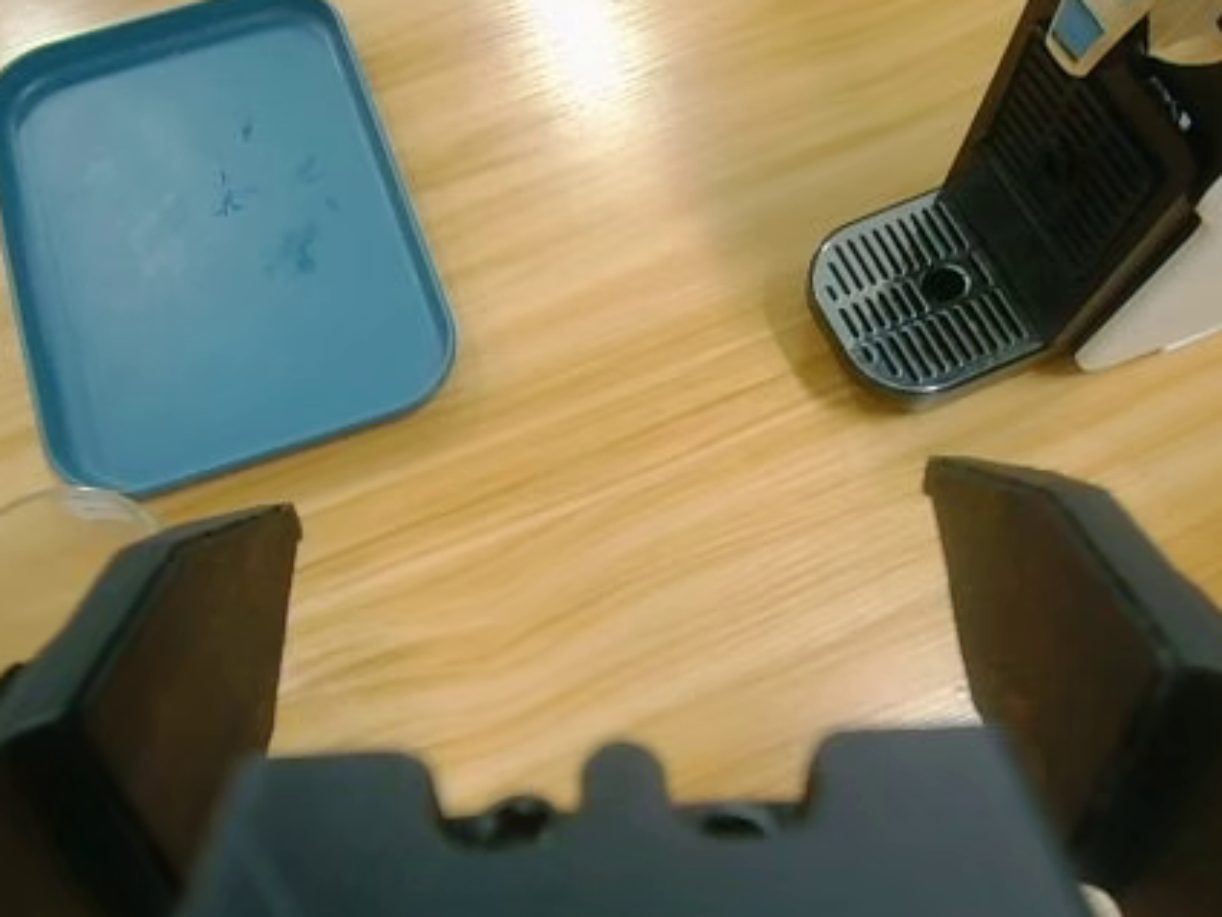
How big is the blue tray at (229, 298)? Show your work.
Physical size ≈ 17.0 cm
Opposite edges: (15, 294), (398, 179)
Apparent size = √((398 − 15)² + (294 − 179)²) = 400 px
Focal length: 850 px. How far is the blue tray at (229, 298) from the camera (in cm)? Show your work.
Depth = focal length × physical size ÷ apparent size = 850 × 17.0 ÷ 400 = 36.1 cm
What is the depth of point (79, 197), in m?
0.382
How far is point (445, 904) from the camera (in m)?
0.050
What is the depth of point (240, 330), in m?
0.365
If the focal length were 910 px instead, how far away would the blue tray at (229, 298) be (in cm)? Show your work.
Depth = focal length × physical size ÷ apparent size = 910 × 17.0 ÷ 400 = 38.7 cm
